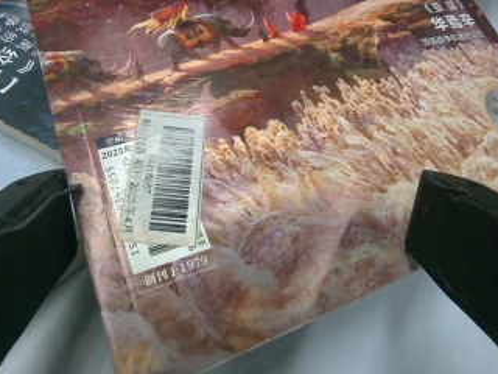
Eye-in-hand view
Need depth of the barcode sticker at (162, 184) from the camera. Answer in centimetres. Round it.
8 cm

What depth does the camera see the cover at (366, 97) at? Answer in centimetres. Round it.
10 cm

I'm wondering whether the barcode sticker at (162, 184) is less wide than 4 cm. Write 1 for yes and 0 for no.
1

